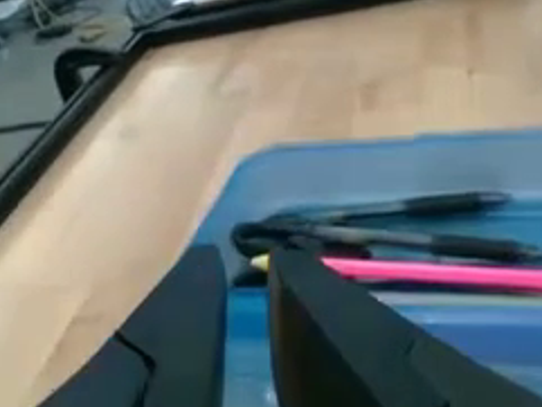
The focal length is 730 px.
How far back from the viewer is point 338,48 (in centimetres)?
68.3

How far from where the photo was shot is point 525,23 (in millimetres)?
619

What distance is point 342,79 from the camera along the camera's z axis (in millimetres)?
620

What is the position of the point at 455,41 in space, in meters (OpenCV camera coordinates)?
(0.152, -0.136, 0.624)

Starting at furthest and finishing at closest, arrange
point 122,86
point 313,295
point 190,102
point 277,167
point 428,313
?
point 122,86, point 190,102, point 277,167, point 428,313, point 313,295

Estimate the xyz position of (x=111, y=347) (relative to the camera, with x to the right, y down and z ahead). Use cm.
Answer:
(-1.6, 1.4, 7.2)

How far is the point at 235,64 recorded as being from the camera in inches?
28.34

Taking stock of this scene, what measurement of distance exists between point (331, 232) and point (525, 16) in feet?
1.109

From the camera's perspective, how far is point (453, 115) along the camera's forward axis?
1.703ft

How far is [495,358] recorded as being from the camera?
0.316 metres

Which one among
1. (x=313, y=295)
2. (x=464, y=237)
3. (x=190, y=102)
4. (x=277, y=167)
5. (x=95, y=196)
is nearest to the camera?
(x=313, y=295)

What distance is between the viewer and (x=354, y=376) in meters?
0.071

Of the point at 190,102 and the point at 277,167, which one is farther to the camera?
the point at 190,102

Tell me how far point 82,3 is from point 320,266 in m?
4.466

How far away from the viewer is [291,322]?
9.1 cm

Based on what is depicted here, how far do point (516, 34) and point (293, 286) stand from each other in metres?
0.569

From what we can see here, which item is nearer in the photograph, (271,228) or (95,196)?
(271,228)

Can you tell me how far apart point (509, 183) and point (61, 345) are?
0.860ft

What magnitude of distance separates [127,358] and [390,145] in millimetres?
374

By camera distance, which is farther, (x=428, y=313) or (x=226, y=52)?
(x=226, y=52)

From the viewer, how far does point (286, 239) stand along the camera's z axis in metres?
0.419

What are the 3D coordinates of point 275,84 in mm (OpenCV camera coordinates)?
(3, -106, 648)

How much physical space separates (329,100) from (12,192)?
0.267 meters
